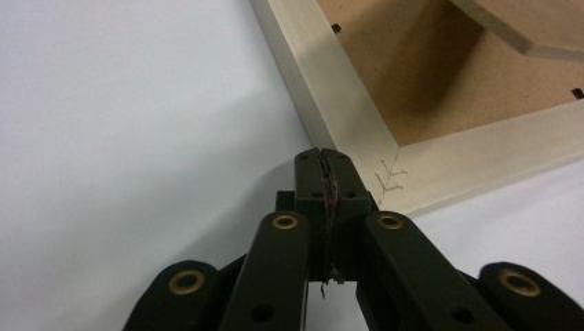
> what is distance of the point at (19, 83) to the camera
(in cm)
The depth is 13.7 centimeters.
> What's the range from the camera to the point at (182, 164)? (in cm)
13.7 centimeters, roughly.
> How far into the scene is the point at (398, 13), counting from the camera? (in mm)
The camera is 191 millimeters from the point at (398, 13).
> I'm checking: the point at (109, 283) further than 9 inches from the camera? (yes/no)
No
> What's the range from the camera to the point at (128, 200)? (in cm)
Looks like 12.7 centimeters.
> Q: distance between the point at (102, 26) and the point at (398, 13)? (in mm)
They're about 173 millimeters apart.
